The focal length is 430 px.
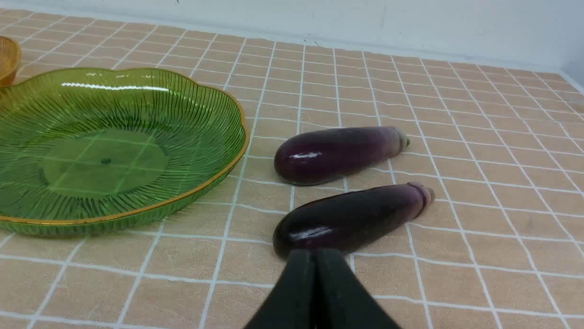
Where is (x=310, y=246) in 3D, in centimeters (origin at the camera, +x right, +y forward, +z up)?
(1.2, 28.2, -5.4)

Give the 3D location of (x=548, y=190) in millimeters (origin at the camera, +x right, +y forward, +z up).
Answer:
(251, 418, -25)

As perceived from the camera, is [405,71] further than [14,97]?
Yes

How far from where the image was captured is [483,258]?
1.074ft

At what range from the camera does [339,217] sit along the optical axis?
29.6 centimetres

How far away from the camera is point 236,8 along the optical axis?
0.710m

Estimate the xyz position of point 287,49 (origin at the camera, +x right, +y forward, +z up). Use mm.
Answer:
(-8, 677, 179)

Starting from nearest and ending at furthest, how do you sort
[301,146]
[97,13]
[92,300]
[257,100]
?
[92,300]
[301,146]
[257,100]
[97,13]

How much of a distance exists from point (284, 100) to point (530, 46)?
0.457 m

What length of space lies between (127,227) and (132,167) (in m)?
0.099

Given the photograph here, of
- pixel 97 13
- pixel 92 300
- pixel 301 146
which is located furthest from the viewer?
pixel 97 13

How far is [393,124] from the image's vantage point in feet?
1.641

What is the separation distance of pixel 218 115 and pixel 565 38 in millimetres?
604

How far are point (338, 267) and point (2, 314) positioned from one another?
238mm

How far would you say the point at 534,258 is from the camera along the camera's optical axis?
0.335 meters

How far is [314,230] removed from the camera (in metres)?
0.285

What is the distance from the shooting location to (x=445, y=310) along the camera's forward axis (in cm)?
28.3

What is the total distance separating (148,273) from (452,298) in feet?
0.670

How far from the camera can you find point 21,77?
503 mm

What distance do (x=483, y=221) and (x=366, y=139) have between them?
12.3cm

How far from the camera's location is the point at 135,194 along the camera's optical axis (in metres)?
0.349

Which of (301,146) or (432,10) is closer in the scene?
(301,146)

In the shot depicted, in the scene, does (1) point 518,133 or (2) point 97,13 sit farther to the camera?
(2) point 97,13
